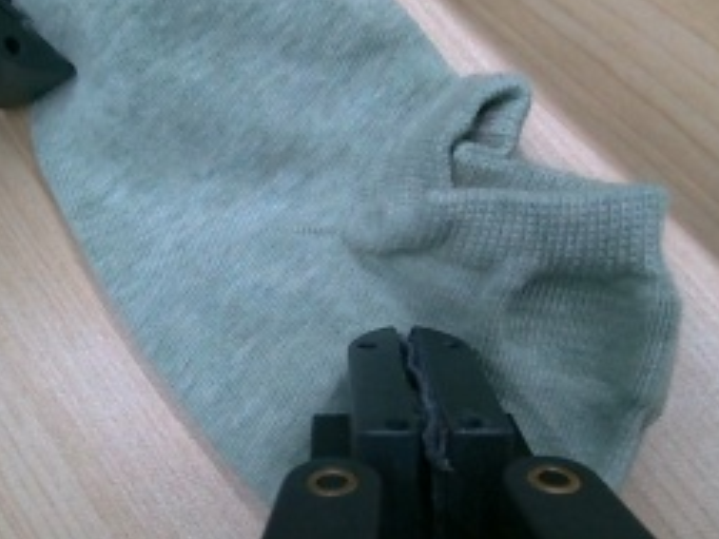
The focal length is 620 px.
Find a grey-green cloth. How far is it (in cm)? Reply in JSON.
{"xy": [306, 201], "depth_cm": 10.8}
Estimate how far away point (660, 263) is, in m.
0.093
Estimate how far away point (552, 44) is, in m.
0.128
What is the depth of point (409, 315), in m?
0.103
